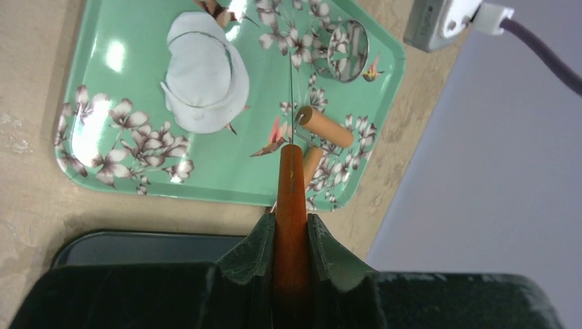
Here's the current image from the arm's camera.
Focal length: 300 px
the on-screen vertical direction for getting the flattened white dough to the slim orange-brown handle is down
the on-screen vertical direction for getting the flattened white dough to the green floral rectangular tray at <219, 164> is down
the depth move for the flattened white dough to reach the slim orange-brown handle, relative to the camera, is closer
Judged by distance to the camera, the green floral rectangular tray at <219, 164> versus the slim orange-brown handle is farther.
